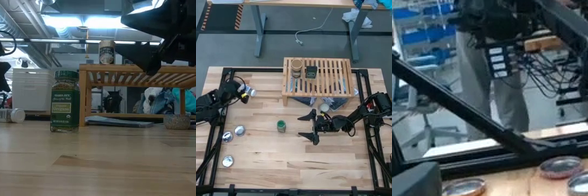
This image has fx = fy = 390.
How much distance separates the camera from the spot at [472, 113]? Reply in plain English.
The scene depth at the spot at [472, 113] is 22.6 inches.

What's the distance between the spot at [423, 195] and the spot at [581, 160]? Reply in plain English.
The spot at [581, 160] lies at a distance from the spot at [423, 195] of about 18.2 inches.

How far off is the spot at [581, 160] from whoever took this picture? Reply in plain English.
By my estimate, the spot at [581, 160] is 20.9 inches from the camera.

